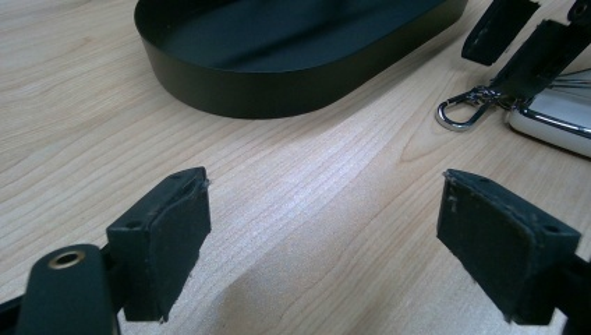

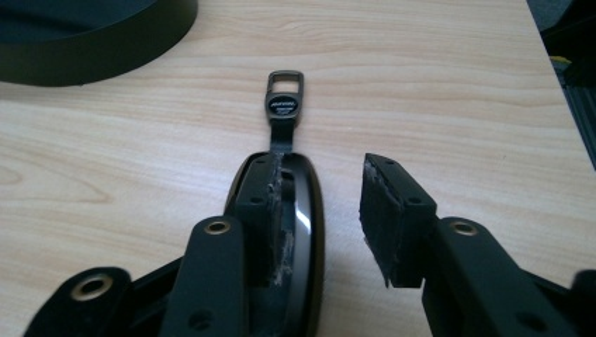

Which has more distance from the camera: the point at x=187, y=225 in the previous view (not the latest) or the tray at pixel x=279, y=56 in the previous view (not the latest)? The tray at pixel x=279, y=56 in the previous view (not the latest)
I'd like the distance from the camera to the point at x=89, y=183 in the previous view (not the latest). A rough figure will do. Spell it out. Fourteen centimetres
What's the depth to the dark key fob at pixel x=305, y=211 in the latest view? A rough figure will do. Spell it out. Ten centimetres
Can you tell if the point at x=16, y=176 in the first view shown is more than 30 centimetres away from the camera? No
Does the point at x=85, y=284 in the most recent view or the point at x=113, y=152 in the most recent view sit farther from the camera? The point at x=113, y=152 in the most recent view
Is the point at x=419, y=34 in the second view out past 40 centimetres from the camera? No
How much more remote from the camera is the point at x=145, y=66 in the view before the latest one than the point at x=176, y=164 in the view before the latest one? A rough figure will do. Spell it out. Five centimetres
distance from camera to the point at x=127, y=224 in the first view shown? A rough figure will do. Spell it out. Six centimetres
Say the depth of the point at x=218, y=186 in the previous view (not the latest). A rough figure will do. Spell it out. Fourteen centimetres
